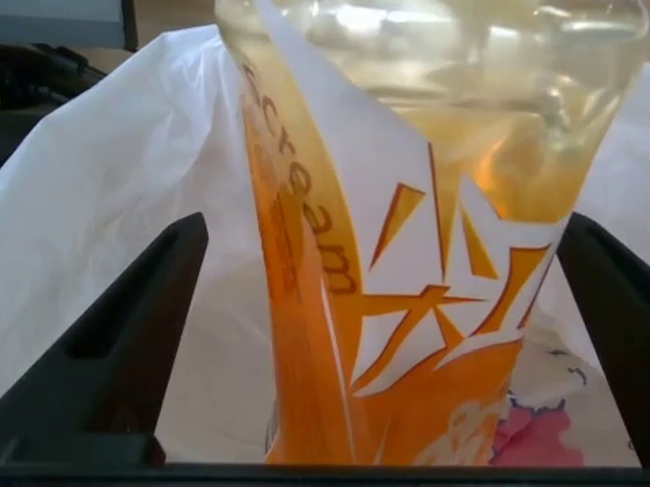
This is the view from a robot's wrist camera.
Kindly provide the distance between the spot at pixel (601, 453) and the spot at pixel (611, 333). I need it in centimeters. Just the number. 10.9
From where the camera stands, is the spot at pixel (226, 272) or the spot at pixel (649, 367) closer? spot at pixel (649, 367)
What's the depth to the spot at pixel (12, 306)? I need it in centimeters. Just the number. 11.0
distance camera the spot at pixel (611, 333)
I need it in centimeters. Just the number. 8.9
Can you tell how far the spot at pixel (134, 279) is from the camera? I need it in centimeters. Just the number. 9.5
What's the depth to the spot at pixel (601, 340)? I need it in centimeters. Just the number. 9.2
